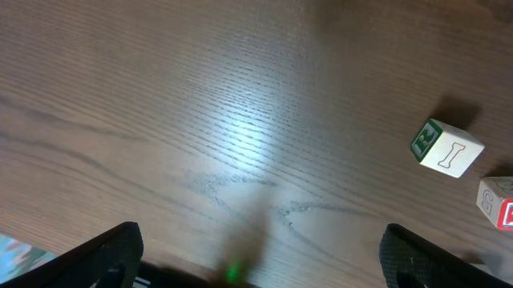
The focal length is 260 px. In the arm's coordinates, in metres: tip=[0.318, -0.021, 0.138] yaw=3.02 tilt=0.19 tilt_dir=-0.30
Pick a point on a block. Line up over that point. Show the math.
Block: pixel (446, 149)
Where the gripper would land: (289, 114)
Offset right in the picture ~ 0.116 m
Offset up in the picture ~ -0.007 m
Picture right, in the arm's axes = (cos(yaw), sin(yaw)) = (cos(3.02), sin(3.02)) = (-0.993, 0.121)
Picture up, in the arm's axes = (-sin(yaw), cos(yaw)) = (-0.121, -0.993)
Move = offset right * picture right + offset up * picture up = 0.116 * (-0.993, 0.121) + (-0.007) * (-0.121, -0.993) = (-0.114, 0.021) m
Goal = tip + move = (0.318, -0.021) + (-0.114, 0.021) = (0.204, 0.000) m
Distance to move = sqrt((-0.114)**2 + 0.021**2) = 0.116 m
Lined up before moving (within 0.02 m)? 0.116 >= 0.02, so no
